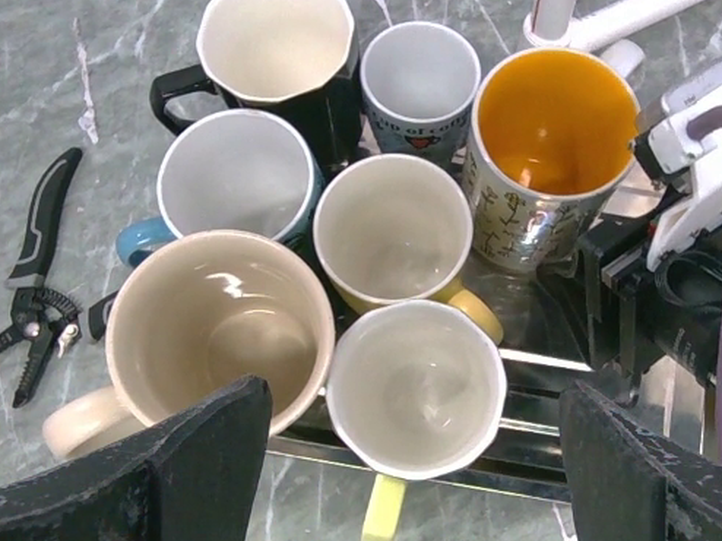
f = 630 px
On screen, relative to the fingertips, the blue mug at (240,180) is higher.
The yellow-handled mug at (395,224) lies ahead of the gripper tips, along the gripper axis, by 19.6 centimeters.
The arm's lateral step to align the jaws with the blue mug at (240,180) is 10.7 centimeters left.
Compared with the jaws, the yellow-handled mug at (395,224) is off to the left.
